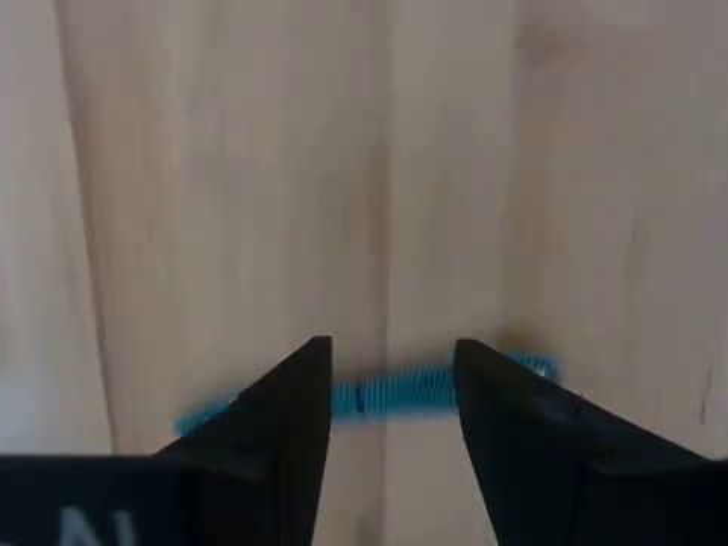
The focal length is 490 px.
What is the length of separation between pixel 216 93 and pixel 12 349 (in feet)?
0.534

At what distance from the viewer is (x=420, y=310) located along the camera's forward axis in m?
0.211

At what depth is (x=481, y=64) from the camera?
188 mm

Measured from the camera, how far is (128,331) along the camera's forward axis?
22.8 cm

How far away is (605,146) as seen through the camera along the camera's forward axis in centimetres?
19.0

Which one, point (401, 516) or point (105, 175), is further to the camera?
point (401, 516)

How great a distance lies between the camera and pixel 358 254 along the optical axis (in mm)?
209

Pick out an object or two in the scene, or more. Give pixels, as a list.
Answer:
- teal cable (389, 395)

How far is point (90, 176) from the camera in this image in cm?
21.3

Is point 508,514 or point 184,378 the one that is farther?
point 184,378

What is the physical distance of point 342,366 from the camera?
0.724ft

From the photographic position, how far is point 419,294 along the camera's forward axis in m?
0.210

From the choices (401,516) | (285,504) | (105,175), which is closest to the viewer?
(285,504)

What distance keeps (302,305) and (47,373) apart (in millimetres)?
136

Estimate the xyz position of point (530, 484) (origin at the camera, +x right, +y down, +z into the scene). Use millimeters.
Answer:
(24, 31, 71)

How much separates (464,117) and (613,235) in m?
0.076

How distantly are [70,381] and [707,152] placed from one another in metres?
0.296

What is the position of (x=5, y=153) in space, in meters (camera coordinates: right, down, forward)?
(-0.161, -0.053, 0.215)
